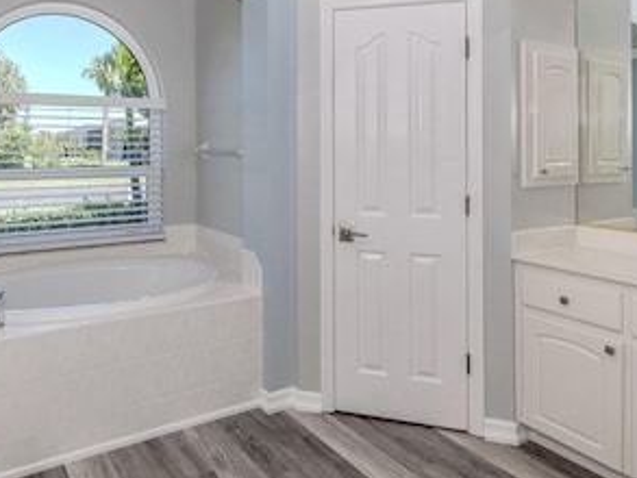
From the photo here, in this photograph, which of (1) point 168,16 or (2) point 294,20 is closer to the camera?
(2) point 294,20

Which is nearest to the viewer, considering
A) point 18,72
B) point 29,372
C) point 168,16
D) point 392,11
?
point 29,372

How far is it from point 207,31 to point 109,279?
1.89 meters

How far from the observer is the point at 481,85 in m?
2.66

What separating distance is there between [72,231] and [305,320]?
1753 millimetres

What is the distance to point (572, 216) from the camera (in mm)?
3039

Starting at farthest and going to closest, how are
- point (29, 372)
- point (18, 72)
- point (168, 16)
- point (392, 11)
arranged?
point (168, 16)
point (18, 72)
point (392, 11)
point (29, 372)

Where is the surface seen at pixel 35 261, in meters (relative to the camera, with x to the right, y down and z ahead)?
(-1.85, 0.15, 3.37)

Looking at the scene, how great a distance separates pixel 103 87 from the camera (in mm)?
3593

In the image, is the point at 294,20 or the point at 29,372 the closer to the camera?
the point at 29,372

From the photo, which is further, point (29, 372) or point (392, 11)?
point (392, 11)

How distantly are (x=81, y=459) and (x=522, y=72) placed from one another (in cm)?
259

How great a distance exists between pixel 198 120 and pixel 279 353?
1.96 m

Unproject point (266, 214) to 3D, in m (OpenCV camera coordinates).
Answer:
(-0.29, -0.14, 2.83)

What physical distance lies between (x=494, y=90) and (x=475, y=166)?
35 cm

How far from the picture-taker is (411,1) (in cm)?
265

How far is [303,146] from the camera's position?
285cm

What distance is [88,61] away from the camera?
3.51 metres

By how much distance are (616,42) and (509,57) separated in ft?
1.91

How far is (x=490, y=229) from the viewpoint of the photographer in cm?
275

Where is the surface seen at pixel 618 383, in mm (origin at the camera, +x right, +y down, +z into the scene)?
(1101, 528, 2458)

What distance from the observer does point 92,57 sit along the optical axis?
11.6ft

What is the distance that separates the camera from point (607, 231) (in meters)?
2.95
